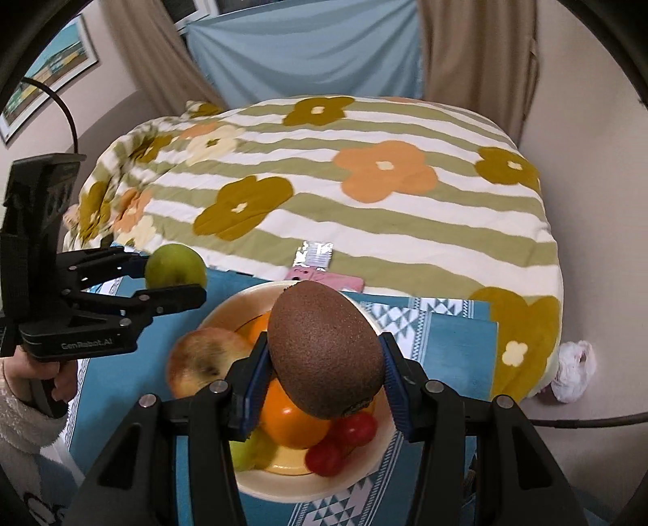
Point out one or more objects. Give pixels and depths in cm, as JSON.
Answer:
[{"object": "red-yellow apple", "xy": [202, 359], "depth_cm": 14.2}, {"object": "near-upright kiwi", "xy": [326, 350], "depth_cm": 9.1}]

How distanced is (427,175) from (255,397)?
658 millimetres

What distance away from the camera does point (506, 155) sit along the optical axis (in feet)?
1.874

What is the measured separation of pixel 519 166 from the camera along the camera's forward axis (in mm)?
529

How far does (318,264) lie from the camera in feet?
1.637

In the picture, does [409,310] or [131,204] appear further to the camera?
[131,204]

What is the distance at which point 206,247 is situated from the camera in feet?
1.865

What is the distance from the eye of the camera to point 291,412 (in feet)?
0.489

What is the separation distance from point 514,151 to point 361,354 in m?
0.936

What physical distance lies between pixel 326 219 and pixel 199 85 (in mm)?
1402

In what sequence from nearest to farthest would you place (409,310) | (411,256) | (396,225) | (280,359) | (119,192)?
(280,359) → (409,310) → (411,256) → (396,225) → (119,192)

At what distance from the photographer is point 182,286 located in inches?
5.82

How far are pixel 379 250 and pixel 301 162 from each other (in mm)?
372

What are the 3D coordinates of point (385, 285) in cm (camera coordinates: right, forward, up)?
(11.1, 44.8, -1.6)

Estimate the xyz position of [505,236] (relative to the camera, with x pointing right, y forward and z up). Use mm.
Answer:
(398, 436, 90)

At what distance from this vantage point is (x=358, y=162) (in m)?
0.634

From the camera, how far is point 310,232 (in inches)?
21.63

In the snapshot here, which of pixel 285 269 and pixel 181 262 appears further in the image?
pixel 285 269
